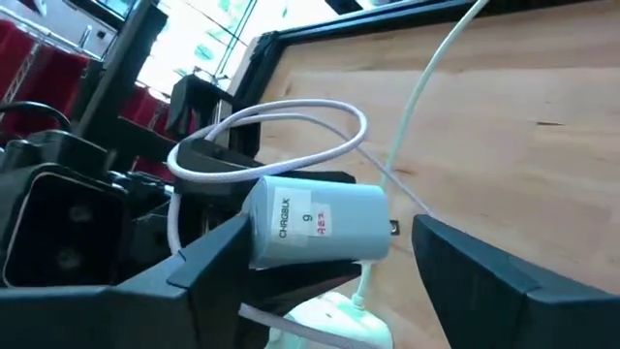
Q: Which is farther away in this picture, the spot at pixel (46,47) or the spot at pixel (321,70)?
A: spot at pixel (46,47)
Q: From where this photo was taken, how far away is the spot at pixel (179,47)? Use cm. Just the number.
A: 286.2
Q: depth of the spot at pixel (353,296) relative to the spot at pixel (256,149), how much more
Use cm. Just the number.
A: 7.1
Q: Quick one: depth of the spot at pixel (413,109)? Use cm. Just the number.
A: 31.1
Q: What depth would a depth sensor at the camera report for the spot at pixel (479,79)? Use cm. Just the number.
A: 27.2
